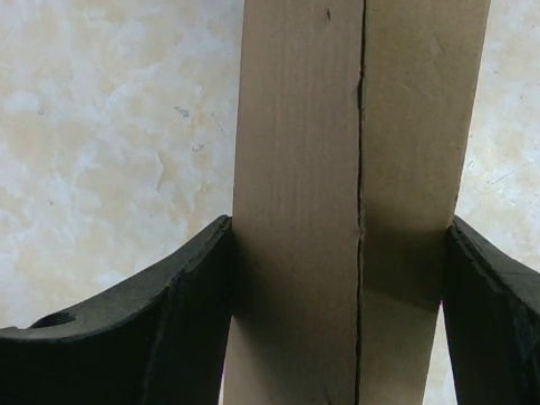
| tool tip to the cardboard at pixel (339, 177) | 1.9 in |
